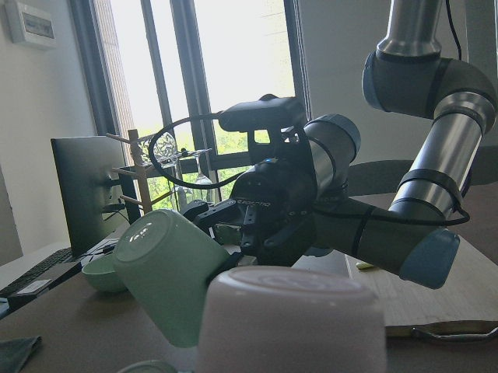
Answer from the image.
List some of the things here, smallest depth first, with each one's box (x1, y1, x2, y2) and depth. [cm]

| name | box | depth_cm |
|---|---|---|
| pink cup | [195, 267, 387, 373] | 11.3 |
| wooden cutting board | [346, 238, 498, 336] | 50.0 |
| dark green cloth | [0, 336, 41, 373] | 55.5 |
| green bowl | [82, 253, 127, 292] | 80.7 |
| black monitor | [51, 136, 127, 256] | 107.3 |
| black keyboard | [0, 248, 73, 298] | 136.9 |
| white electrical box | [5, 0, 56, 49] | 232.1 |

